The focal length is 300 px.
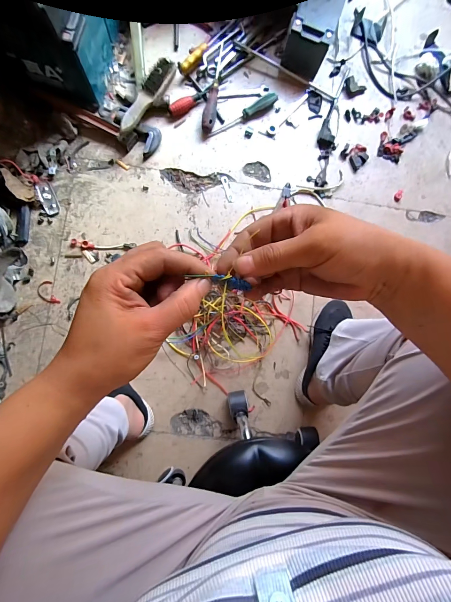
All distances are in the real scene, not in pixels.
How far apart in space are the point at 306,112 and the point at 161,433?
0.85 metres

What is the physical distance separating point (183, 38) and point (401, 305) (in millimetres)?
874

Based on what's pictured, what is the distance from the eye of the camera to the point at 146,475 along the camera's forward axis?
0.64m

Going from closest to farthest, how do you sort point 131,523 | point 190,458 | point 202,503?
point 131,523 < point 202,503 < point 190,458

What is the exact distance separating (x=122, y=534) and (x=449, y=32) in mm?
1300

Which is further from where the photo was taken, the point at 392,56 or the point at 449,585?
the point at 392,56

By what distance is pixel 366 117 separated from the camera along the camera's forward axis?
76.4 centimetres

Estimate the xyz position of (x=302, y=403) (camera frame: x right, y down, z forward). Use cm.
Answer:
(17.9, 23.6, 68.6)

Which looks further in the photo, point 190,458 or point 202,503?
point 190,458

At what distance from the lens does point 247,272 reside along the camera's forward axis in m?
0.22

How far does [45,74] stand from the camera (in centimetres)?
63.4

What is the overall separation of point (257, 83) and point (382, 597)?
92.3 centimetres

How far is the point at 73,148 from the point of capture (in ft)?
2.26

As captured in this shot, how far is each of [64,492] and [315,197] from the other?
73.1 cm

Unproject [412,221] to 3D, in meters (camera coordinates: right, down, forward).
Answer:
(0.476, -0.202, 0.757)

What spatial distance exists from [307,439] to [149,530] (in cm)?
41.3

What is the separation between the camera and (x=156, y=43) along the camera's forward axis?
2.396 feet

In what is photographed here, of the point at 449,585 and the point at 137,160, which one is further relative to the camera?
the point at 137,160

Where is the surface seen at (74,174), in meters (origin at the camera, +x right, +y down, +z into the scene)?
(-0.351, -0.294, 0.691)

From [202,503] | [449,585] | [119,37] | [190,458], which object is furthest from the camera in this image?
[119,37]

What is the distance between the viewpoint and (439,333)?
0.726 ft

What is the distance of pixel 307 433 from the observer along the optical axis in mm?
646

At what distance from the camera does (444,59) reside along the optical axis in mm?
790
